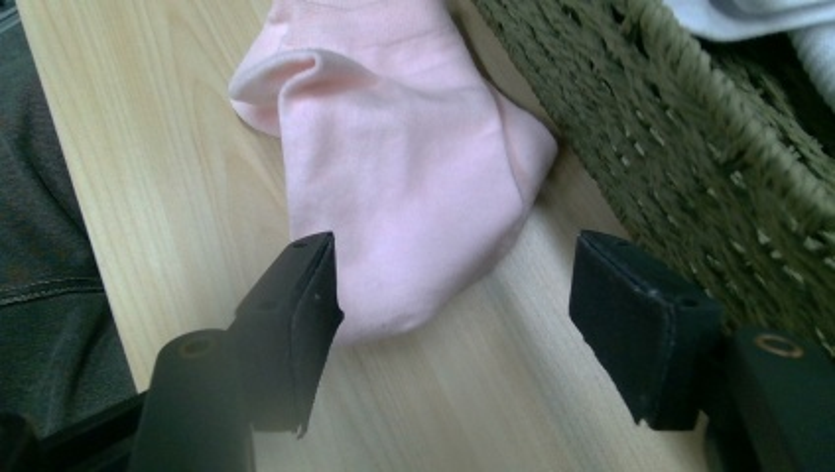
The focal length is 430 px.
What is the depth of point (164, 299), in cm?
17.2
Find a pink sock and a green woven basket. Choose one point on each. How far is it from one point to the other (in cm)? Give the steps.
Pink sock: pixel (418, 156), depth: about 15.0 cm
Green woven basket: pixel (707, 164), depth: about 10.3 cm
Difference in the image plane: about 7.1 cm
Depth difference = 15.0 - 10.3 = 4.7 cm
Straight-line distance = sqrt(difference in the image plane^2 + depth difference^2) = sqrt(7.1^2 + 4.7^2) = 8.5 cm
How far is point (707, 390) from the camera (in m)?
0.068
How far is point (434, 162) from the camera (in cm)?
15.1
